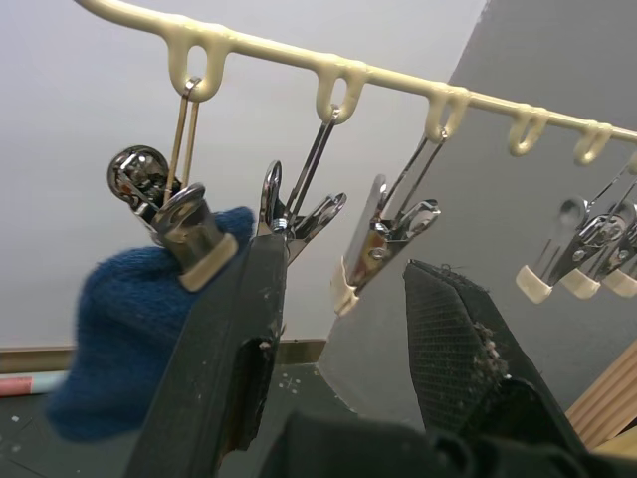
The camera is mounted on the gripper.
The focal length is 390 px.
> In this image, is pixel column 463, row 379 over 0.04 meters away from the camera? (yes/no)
yes
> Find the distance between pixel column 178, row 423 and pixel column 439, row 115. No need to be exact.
around 0.14 meters
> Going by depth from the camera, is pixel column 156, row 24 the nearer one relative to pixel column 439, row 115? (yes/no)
yes
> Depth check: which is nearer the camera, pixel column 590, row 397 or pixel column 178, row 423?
pixel column 178, row 423
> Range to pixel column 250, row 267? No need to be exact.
around 0.08 meters
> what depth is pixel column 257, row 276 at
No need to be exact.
around 0.08 meters
